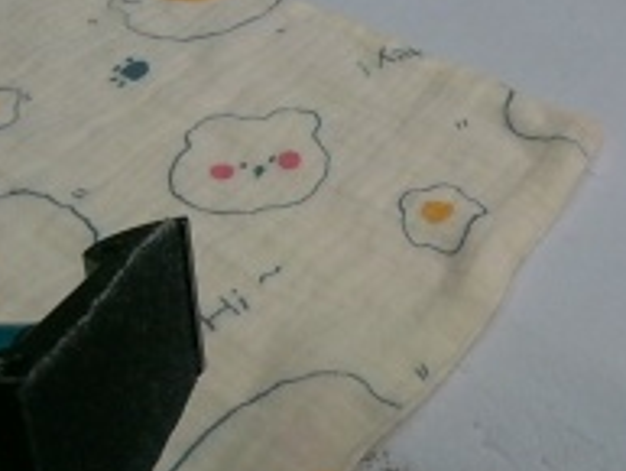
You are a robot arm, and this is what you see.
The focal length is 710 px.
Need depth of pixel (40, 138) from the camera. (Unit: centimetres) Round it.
26 centimetres
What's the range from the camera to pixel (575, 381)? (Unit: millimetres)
176 millimetres
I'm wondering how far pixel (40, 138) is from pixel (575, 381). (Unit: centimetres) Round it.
19 centimetres
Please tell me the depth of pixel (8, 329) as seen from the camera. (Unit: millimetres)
82 millimetres
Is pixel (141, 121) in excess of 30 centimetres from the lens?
no
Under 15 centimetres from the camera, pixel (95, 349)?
yes
